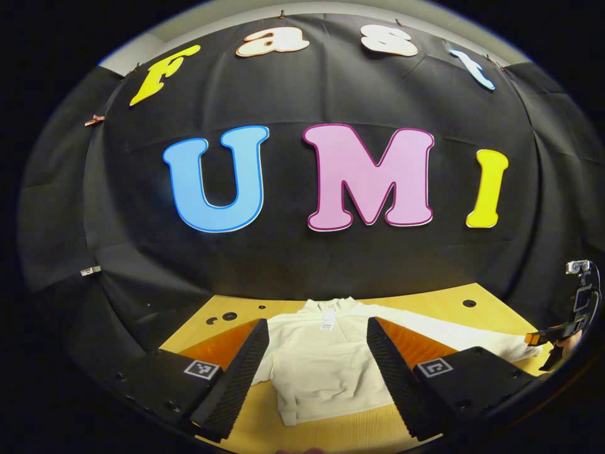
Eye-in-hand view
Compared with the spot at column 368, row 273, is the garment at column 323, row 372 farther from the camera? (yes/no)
no
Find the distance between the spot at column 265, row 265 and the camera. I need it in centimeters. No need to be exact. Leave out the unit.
61
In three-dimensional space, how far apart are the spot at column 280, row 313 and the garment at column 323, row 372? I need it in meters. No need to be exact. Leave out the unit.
0.31
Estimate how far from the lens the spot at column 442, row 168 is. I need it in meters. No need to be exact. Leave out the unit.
0.42
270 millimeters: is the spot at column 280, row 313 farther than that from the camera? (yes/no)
yes
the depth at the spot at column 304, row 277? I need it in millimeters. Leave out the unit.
619
